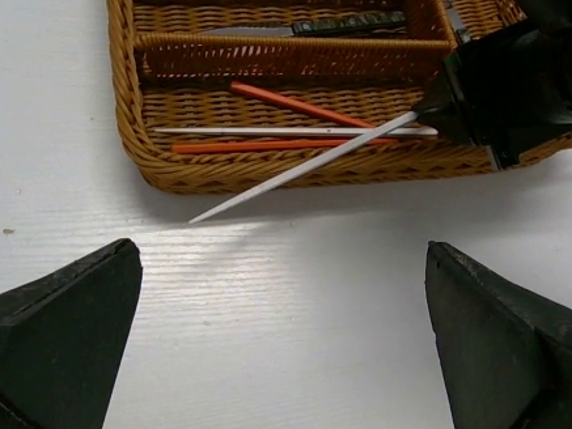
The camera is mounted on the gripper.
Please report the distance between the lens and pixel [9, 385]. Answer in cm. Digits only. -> 8.6
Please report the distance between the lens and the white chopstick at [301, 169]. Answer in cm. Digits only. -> 34.4
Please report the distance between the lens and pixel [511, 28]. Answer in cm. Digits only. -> 28.8
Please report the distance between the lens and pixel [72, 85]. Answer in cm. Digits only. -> 39.5
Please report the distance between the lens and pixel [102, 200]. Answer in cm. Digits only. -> 37.1
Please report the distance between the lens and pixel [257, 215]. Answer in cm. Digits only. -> 39.3
